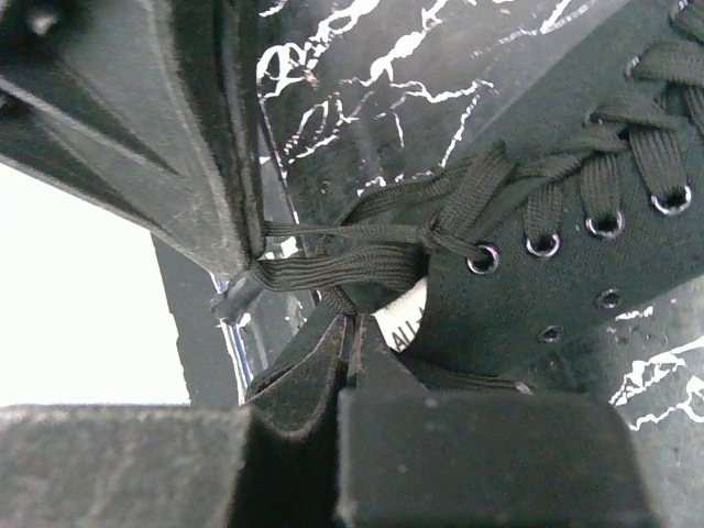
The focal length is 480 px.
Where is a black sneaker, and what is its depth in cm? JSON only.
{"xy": [658, 169], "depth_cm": 11.7}
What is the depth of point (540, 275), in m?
0.131
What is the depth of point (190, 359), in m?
0.303
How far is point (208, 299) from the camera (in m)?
0.293
